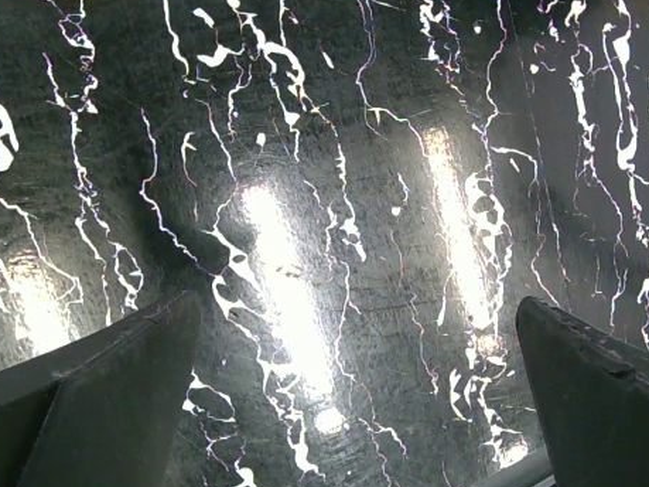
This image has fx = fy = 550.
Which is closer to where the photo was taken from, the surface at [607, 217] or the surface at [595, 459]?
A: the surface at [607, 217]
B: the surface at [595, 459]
B

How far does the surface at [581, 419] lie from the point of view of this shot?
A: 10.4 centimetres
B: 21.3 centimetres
A

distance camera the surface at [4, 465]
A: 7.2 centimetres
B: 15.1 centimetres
A

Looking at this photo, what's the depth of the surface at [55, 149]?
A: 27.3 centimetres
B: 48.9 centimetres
A

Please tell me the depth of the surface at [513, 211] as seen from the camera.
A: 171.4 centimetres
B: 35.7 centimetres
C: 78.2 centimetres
B

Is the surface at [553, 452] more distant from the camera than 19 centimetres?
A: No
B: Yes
A

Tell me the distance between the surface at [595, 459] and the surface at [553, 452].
2.3 centimetres.

